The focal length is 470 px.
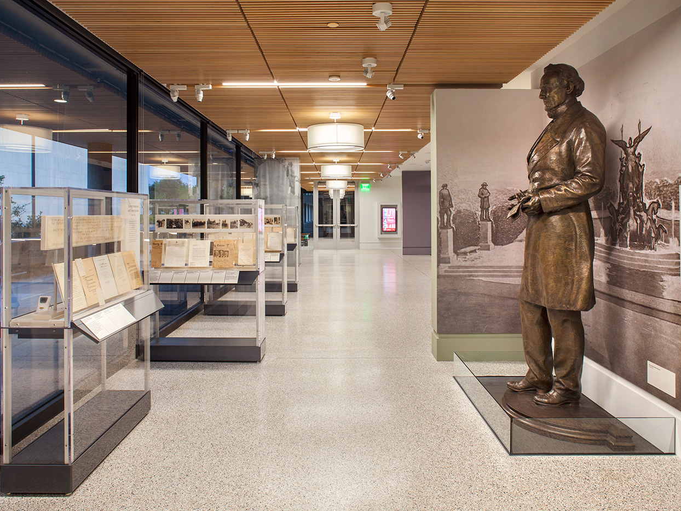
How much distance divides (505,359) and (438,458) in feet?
7.30

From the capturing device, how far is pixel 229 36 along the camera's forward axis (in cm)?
405

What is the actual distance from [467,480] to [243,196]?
9867 millimetres

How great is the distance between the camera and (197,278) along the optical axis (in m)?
4.98

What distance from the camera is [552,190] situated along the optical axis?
323 centimetres

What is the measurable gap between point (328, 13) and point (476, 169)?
2.30 m

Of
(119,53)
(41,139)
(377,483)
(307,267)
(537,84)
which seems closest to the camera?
(377,483)

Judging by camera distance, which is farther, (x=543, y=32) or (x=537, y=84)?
(x=537, y=84)

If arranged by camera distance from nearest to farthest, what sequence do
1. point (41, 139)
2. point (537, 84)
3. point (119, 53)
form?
1. point (41, 139)
2. point (119, 53)
3. point (537, 84)

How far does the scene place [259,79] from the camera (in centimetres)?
541

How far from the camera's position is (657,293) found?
3.15 meters

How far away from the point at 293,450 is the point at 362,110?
537 centimetres

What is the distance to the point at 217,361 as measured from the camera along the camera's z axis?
5.09 m

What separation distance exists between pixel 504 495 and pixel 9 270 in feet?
9.64

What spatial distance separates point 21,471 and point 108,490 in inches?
18.4

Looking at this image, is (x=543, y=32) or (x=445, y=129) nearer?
(x=543, y=32)

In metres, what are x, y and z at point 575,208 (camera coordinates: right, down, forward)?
(1.63, -0.32, 3.27)

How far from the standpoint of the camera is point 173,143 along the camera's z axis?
6689 millimetres

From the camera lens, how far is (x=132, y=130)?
5.22 meters

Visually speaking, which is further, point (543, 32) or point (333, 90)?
point (333, 90)

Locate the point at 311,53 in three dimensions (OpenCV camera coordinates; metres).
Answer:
(-0.28, -1.93, 4.51)

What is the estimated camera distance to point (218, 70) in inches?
199

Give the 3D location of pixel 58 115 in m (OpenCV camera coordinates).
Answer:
(-2.24, -1.11, 3.78)
